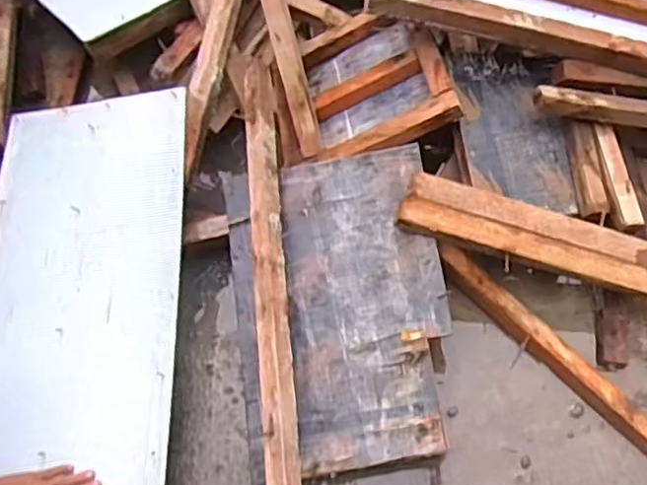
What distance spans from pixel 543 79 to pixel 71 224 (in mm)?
1050

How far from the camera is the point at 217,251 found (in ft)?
4.801

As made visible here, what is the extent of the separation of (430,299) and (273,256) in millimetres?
309

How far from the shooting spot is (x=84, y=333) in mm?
1301

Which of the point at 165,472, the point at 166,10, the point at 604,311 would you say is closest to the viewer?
the point at 165,472

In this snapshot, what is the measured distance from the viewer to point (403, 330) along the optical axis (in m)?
1.245

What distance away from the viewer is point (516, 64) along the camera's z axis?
1.404 metres

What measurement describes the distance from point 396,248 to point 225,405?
1.491 ft

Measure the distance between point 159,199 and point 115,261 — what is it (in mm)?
143

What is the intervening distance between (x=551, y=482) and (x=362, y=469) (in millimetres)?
361

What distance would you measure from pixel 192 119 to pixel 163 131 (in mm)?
64

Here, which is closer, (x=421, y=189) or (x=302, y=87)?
(x=421, y=189)

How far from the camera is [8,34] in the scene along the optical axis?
158.1 cm

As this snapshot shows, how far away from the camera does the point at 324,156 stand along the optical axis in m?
1.372

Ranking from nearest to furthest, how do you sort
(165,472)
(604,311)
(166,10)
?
1. (165,472)
2. (604,311)
3. (166,10)

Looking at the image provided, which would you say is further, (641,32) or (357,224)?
(641,32)

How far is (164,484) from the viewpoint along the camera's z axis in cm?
117.9

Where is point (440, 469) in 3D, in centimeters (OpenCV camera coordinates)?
(22.5, 42.8, 124.0)

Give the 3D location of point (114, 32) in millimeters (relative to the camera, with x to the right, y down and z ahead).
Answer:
(-464, -479, 1528)

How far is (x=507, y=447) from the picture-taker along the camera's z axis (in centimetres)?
124.7

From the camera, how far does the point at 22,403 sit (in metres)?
1.265

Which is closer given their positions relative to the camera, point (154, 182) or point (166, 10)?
point (154, 182)

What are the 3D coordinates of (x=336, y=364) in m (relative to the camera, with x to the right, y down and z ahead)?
(0.030, 0.228, 1.253)
